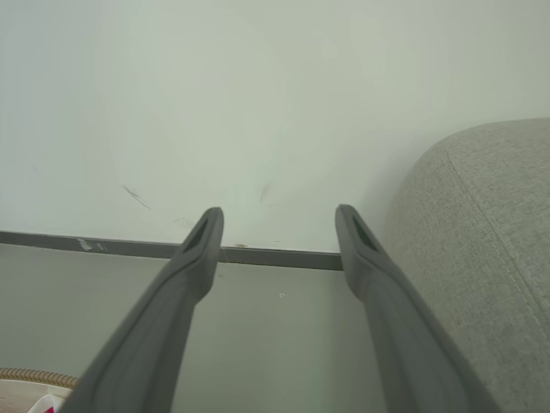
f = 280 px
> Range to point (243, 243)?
56.5 cm
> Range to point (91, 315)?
52.8 cm
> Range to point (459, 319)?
17.6 cm
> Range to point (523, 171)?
19.5 cm
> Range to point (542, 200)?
17.1 cm
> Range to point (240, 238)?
55.6 cm
